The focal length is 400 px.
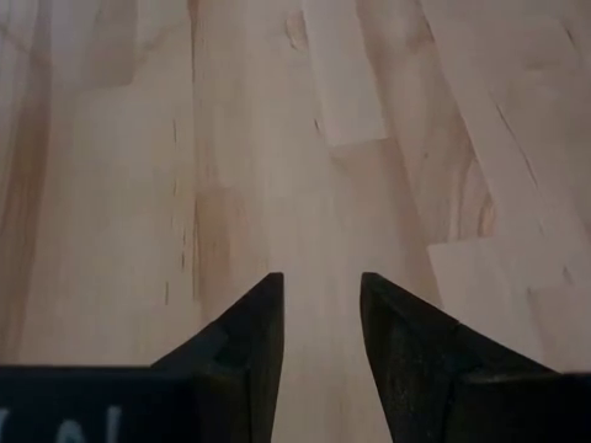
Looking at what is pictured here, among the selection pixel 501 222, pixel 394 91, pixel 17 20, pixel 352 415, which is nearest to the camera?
pixel 352 415

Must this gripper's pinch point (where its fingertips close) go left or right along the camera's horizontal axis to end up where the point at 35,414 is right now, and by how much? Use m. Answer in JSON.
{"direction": "left", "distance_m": 0.032}

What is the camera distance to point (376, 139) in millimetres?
269

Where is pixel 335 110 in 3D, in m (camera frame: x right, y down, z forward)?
(0.028, -0.078, 0.281)

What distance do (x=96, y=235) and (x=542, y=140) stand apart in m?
0.297

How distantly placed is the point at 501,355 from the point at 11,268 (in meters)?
0.290

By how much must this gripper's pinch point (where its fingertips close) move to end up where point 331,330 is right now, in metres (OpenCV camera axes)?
(0.011, 0.041, 0.115)

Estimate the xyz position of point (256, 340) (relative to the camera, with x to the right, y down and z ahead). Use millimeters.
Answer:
(-7, 20, 68)

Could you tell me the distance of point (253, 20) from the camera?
322mm

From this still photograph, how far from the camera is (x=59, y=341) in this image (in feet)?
0.768

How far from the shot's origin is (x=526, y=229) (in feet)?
0.779

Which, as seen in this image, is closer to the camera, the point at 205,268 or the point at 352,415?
the point at 352,415

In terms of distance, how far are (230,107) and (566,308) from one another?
246 mm

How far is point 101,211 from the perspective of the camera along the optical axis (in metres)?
0.266

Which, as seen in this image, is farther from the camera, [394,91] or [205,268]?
[394,91]

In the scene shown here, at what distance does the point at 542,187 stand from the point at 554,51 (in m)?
0.113

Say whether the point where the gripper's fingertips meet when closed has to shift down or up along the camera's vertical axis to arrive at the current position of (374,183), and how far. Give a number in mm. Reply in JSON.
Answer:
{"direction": "up", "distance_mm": 44}

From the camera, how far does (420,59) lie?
0.959 ft

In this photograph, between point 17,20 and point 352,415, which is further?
point 17,20

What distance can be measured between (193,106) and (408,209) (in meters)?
0.170

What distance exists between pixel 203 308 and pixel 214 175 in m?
0.089

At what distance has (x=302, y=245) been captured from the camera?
0.245 metres

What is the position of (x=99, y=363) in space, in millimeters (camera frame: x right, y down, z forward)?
(-113, 82, 227)

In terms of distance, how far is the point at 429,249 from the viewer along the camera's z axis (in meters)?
0.238

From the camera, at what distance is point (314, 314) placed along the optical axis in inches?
8.98

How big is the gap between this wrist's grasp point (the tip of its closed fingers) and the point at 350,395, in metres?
0.126

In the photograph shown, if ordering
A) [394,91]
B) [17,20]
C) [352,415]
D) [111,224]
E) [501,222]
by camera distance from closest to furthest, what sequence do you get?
[352,415] → [501,222] → [111,224] → [394,91] → [17,20]
